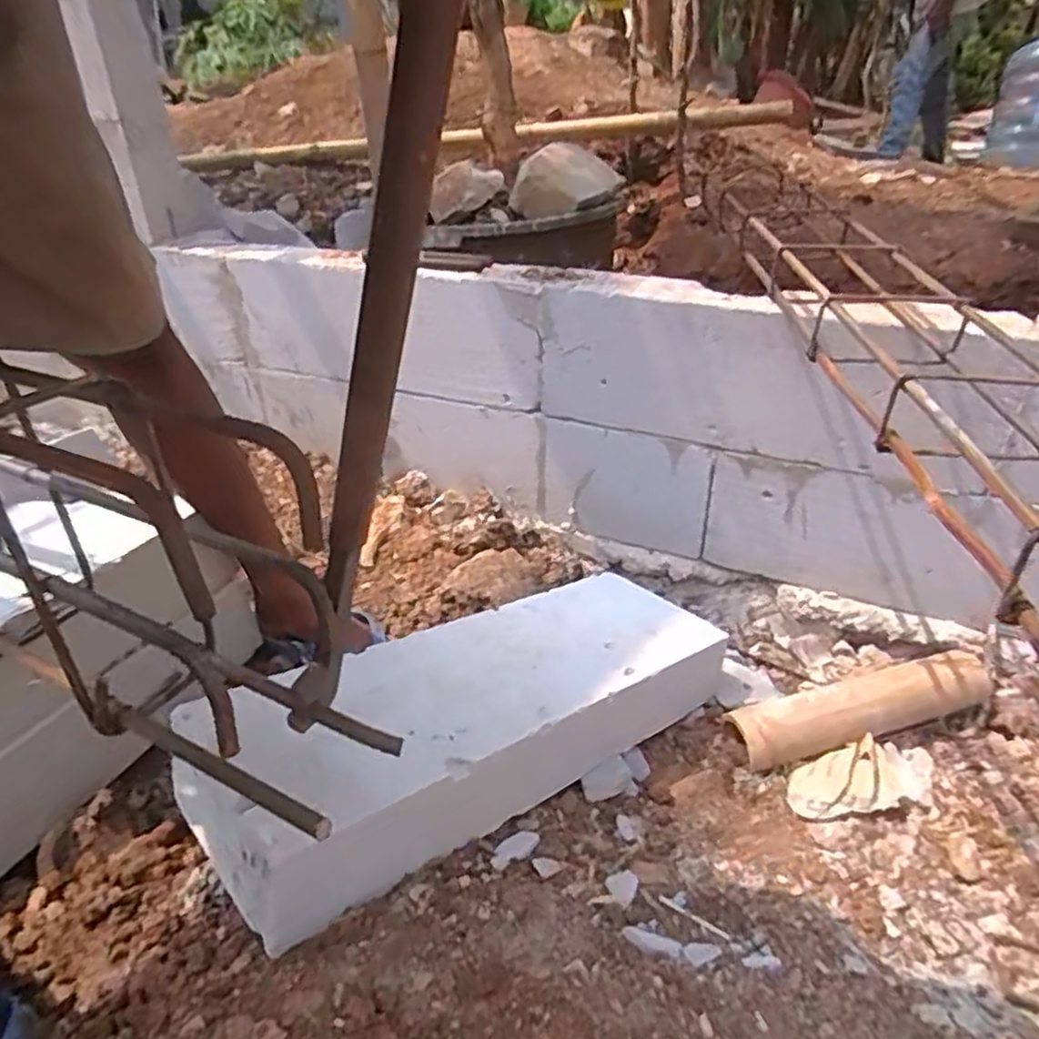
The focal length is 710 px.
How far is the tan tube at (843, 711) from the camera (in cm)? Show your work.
Edges: (744, 744), (987, 672)
True size ≈ 31.5 cm
Size in the image = √((987 − 744)² + (744 − 672)²) = 253 px
Distance from the camera = focal length × true size ÷ size in the image = 710 × 31.5 ÷ 253 = 88.4 cm
